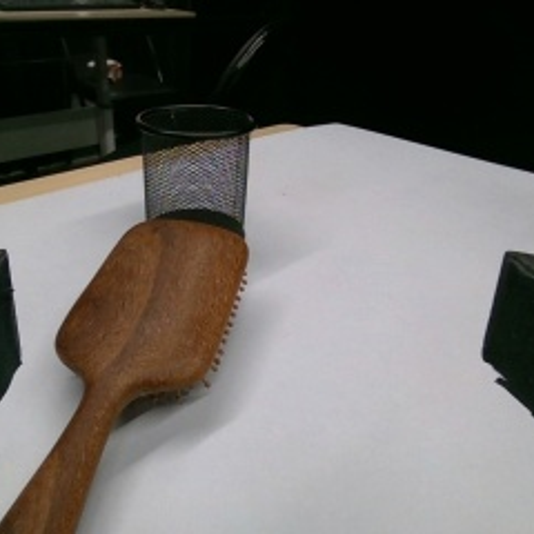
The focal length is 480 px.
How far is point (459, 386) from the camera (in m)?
0.265
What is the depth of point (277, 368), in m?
0.273
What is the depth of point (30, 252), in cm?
37.5
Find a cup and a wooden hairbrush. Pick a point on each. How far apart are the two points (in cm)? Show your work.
Cup: pixel (194, 136), depth ≈ 32.5 cm
Wooden hairbrush: pixel (145, 323), depth ≈ 23.7 cm
Difference across the image ≈ 11.7 cm
Depth difference = 32.5 - 23.7 = 8.8 cm
Straight-line distance = √(difference across the image² + depth difference²) = √(11.7² + 8.8²) = 14.6 cm
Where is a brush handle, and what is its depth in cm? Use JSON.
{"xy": [45, 510], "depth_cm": 17.1}
